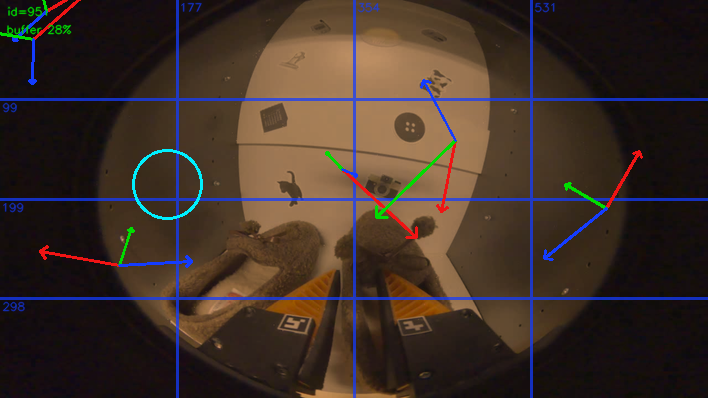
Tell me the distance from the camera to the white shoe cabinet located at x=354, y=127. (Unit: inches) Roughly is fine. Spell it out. eight inches
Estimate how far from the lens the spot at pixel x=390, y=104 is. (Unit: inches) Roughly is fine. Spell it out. seven inches
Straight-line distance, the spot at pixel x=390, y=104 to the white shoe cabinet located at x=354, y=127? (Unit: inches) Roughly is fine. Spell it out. two inches
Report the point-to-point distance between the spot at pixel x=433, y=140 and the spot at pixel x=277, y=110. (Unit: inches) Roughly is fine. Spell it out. eight inches
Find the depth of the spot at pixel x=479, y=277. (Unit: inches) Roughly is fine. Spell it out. seven inches
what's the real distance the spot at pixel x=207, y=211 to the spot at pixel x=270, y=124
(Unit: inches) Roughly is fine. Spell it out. six inches
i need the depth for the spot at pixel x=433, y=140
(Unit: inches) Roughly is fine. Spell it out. eight inches
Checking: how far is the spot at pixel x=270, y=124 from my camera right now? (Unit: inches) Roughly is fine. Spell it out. seven inches
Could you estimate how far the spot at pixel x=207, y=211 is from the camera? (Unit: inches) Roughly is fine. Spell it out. six inches
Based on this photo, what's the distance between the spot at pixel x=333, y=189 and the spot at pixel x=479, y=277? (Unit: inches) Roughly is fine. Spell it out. nine inches
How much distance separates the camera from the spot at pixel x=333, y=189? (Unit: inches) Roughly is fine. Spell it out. nine inches
